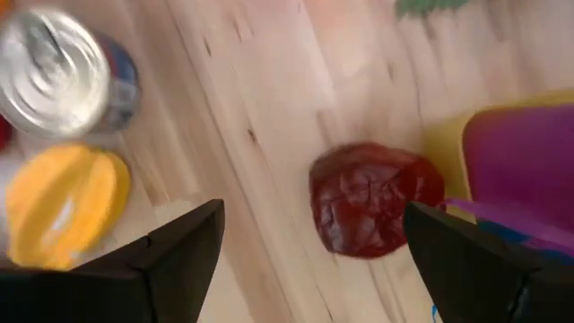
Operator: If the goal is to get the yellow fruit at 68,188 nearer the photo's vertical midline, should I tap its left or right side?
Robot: left
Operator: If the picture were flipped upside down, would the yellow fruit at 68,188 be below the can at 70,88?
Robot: no
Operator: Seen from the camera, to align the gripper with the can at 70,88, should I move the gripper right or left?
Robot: left
